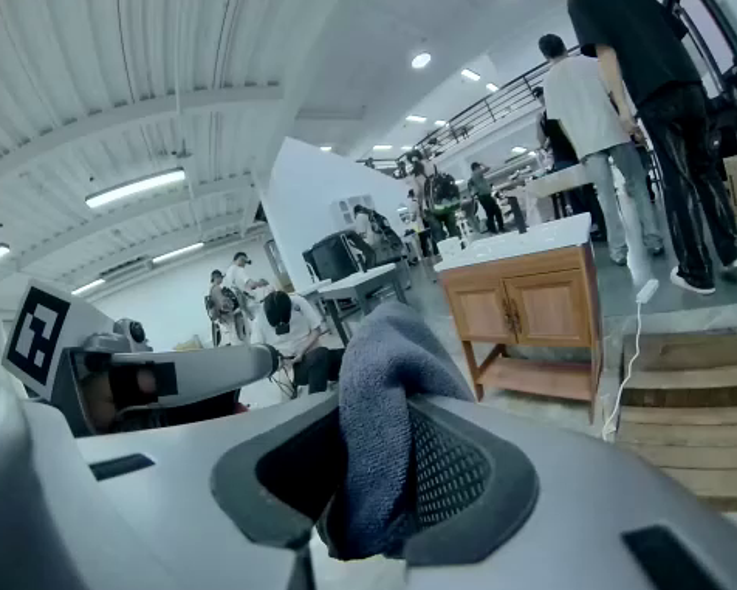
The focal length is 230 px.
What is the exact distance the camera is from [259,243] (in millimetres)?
4840

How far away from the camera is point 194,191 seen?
294.2cm

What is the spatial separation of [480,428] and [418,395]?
0.106ft

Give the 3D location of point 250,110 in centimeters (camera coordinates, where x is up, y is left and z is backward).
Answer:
(198.9, 131.9, -198.0)

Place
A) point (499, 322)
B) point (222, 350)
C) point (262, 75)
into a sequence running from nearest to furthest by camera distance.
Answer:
point (222, 350)
point (499, 322)
point (262, 75)

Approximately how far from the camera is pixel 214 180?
10.035 feet

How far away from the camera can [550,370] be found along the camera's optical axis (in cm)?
92.0

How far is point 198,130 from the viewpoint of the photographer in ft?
6.249

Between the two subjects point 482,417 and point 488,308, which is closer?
point 482,417

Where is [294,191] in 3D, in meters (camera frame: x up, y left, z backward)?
(1.766, 1.274, -3.706)

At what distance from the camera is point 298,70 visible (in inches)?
59.69

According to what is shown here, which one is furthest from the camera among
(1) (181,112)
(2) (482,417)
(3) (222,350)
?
(1) (181,112)

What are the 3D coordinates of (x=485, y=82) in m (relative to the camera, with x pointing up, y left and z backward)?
(5.416, -2.990, -4.265)

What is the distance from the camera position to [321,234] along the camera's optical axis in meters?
3.918

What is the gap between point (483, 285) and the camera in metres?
0.862

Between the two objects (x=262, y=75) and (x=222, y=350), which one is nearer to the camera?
(x=222, y=350)

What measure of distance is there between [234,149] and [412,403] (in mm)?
3643

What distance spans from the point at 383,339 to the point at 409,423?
3.7 cm

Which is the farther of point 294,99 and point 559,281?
point 294,99

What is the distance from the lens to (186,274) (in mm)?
4176

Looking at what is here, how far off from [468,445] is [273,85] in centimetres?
290.8

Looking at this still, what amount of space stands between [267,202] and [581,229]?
12.481 ft

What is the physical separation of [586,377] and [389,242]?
293.2 centimetres
